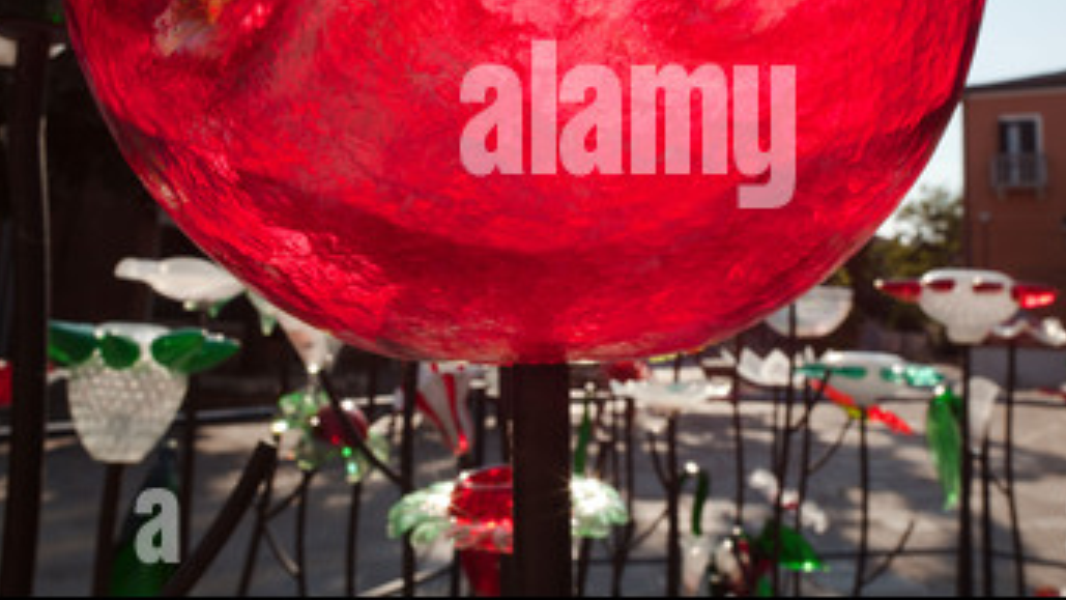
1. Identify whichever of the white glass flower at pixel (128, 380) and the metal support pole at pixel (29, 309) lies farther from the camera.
the white glass flower
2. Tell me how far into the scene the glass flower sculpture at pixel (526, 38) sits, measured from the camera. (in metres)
0.468 m
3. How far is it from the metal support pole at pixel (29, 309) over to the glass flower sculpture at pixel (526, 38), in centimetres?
55.0 cm
